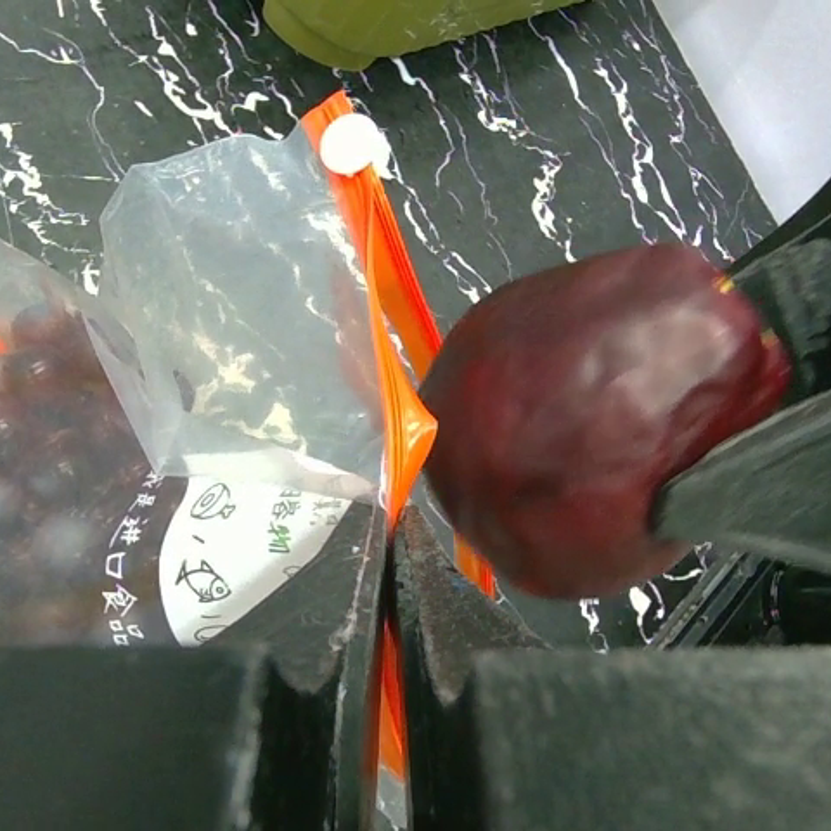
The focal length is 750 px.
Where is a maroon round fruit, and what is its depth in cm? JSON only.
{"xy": [613, 362], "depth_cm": 14.9}
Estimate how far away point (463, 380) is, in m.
0.166
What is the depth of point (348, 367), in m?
0.168
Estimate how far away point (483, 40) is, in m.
0.507
